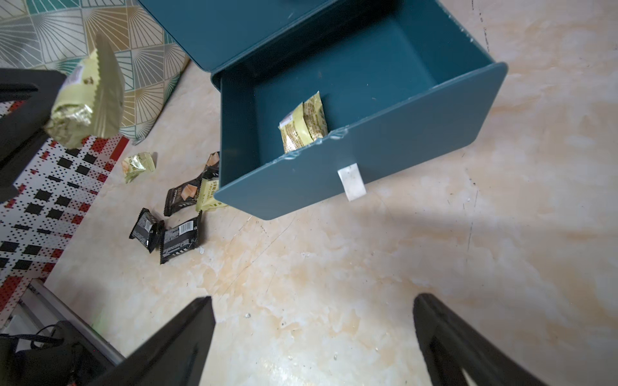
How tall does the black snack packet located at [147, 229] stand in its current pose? about 2 cm
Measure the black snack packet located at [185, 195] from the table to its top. about 2 cm
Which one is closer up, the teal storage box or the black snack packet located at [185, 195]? the teal storage box
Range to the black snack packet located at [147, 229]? about 36 cm
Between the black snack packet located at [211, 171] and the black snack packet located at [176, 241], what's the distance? about 11 cm
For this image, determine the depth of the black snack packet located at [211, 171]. about 35 cm
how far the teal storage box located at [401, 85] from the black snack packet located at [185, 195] about 35 cm
